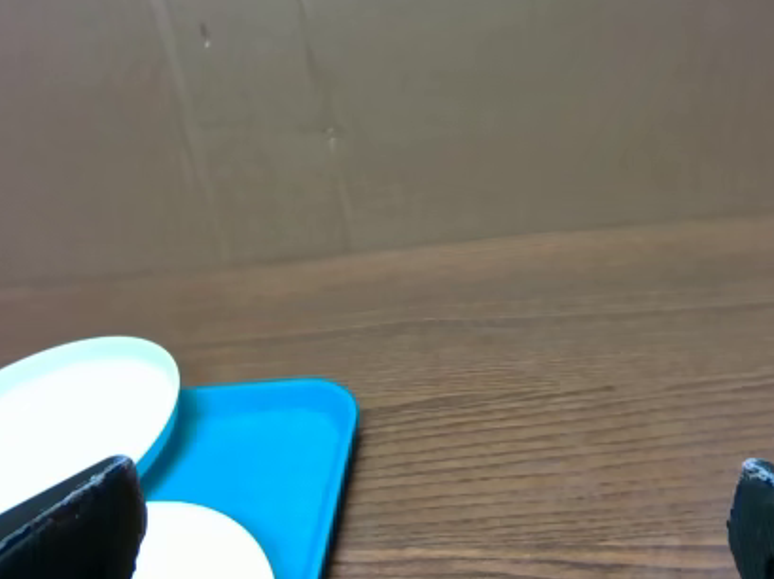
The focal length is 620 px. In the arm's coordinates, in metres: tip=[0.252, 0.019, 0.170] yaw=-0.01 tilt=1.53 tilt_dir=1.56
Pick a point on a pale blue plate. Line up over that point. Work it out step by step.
Pale blue plate: at (14, 439)
Where the gripper would land: below the image
Gap right in the image ≈ -0.316 m
Gap up in the image ≈ 0.248 m
Image right, in the arm's axes = (cos(yaw), sin(yaw)) = (cos(-0.01), sin(-0.01)) = (1.000, -0.010)
Image up, in the arm's axes = (-sin(yaw), cos(yaw)) = (0.010, 1.000)
Move = gap right × image right + gap up × image up = -0.316 × (1.000, -0.010) + 0.248 × (0.010, 1.000) = (-0.314, 0.251) m
Target = tip + move = (0.252, 0.019) + (-0.314, 0.251) = (-0.062, 0.270) m
Distance to move = √((-0.314)² + 0.251²) = 0.402 m
Lined up before moving (within 0.02 m)? 0.402 ≥ 0.02, so no
